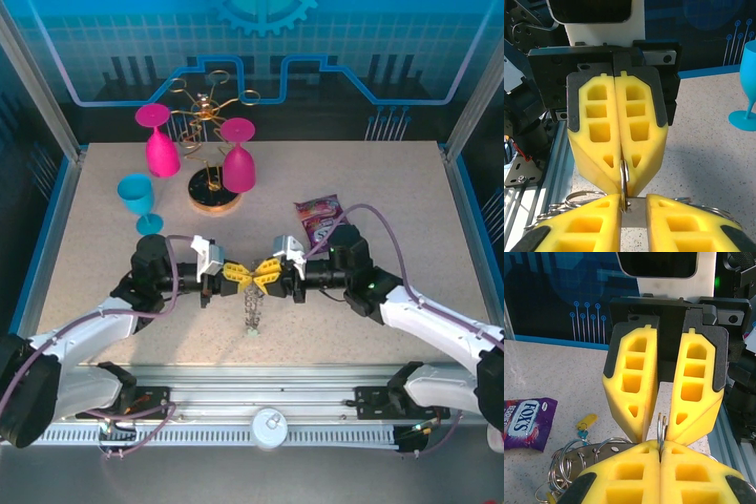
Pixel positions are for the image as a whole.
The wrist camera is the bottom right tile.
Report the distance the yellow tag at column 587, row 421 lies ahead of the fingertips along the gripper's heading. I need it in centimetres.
The gripper's remaining advance to be level with the yellow tag at column 587, row 421 is 24.9 centimetres.
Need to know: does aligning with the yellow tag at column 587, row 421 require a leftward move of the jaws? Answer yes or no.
yes
